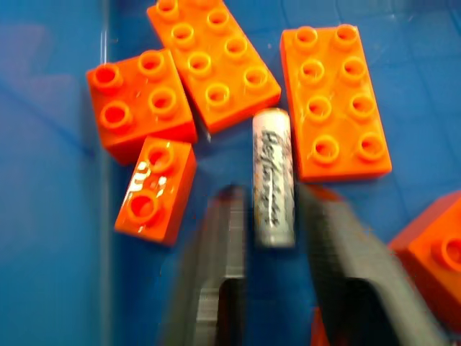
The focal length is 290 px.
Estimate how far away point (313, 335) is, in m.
0.086
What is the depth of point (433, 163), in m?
0.107
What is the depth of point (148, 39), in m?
0.129
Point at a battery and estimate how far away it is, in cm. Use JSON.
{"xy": [272, 158], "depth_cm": 9.9}
